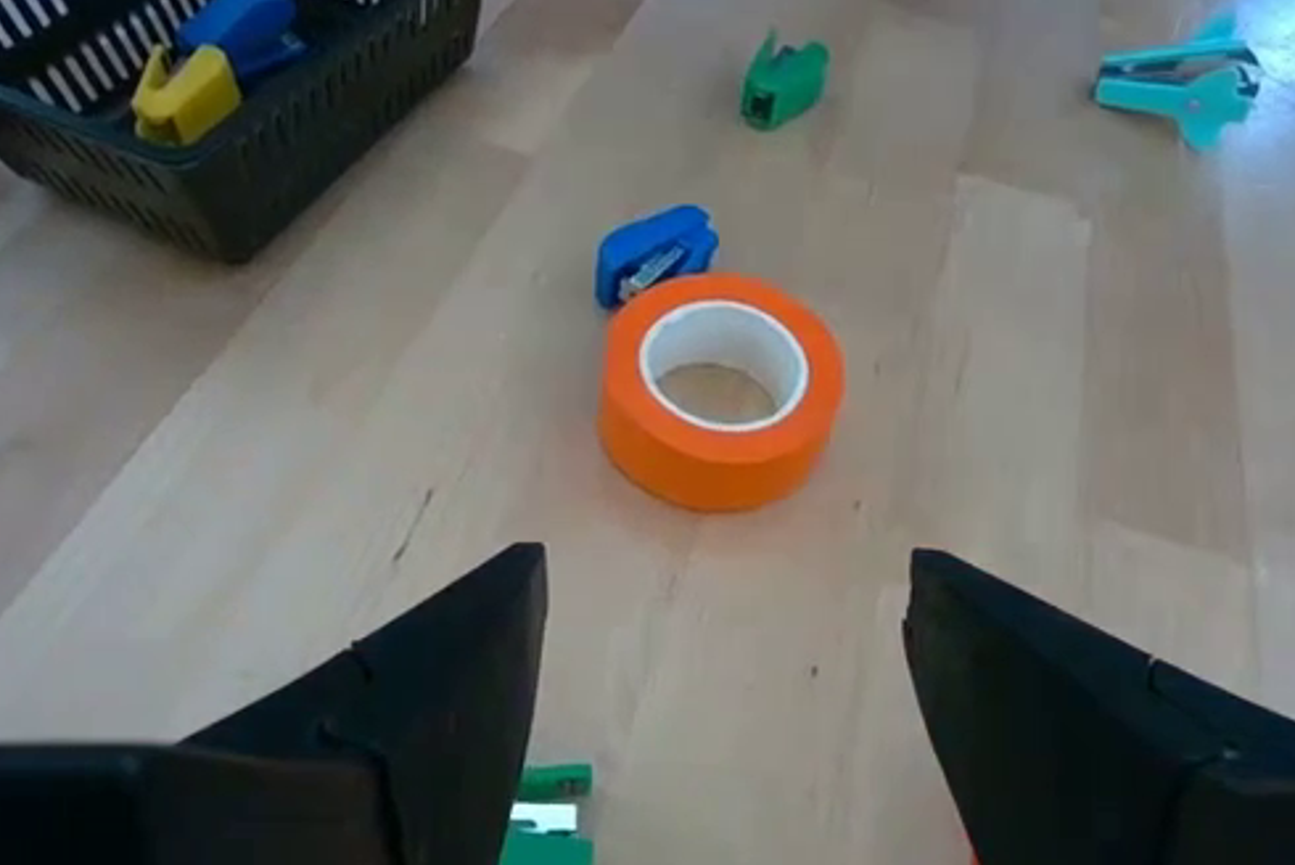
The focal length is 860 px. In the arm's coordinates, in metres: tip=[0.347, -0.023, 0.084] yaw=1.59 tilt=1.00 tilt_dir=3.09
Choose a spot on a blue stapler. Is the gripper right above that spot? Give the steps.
Blue stapler: at (654, 249)
Spot straight below the gripper: (639, 786)
Gap right in the picture ≈ 0.000 m
Gap up in the picture ≈ 0.144 m
Picture right, in the arm's axes = (cos(yaw), sin(yaw)) = (cos(1.59), sin(1.59)) = (-0.019, 1.000)
Picture up, in the arm's axes = (-sin(yaw), cos(yaw)) = (-1.000, -0.019)
Move = gap right · picture right + gap up · picture up = 0.000 · (-0.019, 1.000) + 0.144 · (-1.000, -0.019) = (-0.144, -0.003) m
Goal = tip + move = (0.347, -0.023) + (-0.144, -0.003) = (0.203, -0.026) m
Distance to move = √((-0.144)² + (-0.003)²) = 0.144 m
Lined up (within 0.02 m)? 0.144 ≥ 0.02, so no
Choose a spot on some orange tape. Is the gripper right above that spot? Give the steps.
Orange tape: at (717, 390)
Spot straight below the gripper: (639, 786)
Gap right in the picture ≈ 0.020 m
Gap up in the picture ≈ 0.107 m
Picture right, in the arm's axes = (cos(yaw), sin(yaw)) = (cos(1.59), sin(1.59)) = (-0.019, 1.000)
Picture up, in the arm's axes = (-sin(yaw), cos(yaw)) = (-1.000, -0.019)
Move = gap right · picture right + gap up · picture up = 0.020 · (-0.019, 1.000) + 0.107 · (-1.000, -0.019) = (-0.107, 0.018) m
Goal = tip + move = (0.347, -0.023) + (-0.107, 0.018) = (0.240, -0.005) m
Distance to move = √((-0.107)² + 0.018²) = 0.109 m
Lined up (within 0.02 m)? 0.109 ≥ 0.02, so no
